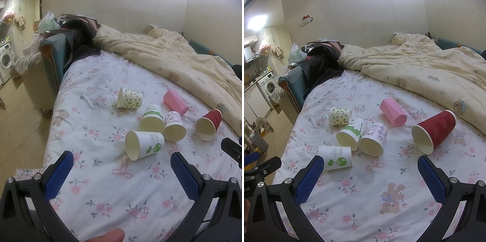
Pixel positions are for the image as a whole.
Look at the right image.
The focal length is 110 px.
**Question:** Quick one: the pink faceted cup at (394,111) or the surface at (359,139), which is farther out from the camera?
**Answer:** The pink faceted cup at (394,111)

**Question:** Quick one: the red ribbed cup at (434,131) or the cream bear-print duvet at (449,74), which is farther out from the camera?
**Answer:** The cream bear-print duvet

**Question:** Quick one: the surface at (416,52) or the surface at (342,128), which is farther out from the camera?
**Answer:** The surface at (416,52)

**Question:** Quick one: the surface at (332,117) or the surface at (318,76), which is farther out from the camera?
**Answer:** The surface at (318,76)

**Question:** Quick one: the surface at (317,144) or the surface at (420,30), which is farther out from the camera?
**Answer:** The surface at (420,30)

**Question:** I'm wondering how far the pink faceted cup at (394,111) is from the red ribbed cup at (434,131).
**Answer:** 0.148 m

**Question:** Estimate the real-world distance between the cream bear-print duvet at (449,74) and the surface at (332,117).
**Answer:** 0.579 m

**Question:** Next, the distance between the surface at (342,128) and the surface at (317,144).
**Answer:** 0.106 m

